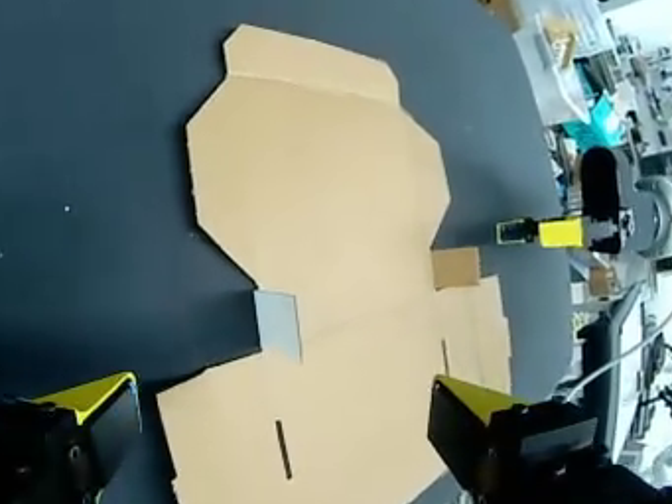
How far away does the spot at column 64, row 365 sit from the point where this was shot?
~6.5 inches

How far away does the spot at column 160, row 260 sit from the point where this was shot?
~8.2 inches

How far away does the spot at column 481, row 434 sit from the point where this was shot?
~3.2 inches

How far away does the spot at column 310, row 449 sit from the point where this was shot?
~10.2 inches

How far away does the spot at column 582, row 310 sit from the point where this was shot?
~86.6 inches

How far away does the spot at column 54, row 237 sit from the point where this was shot?
~6.6 inches

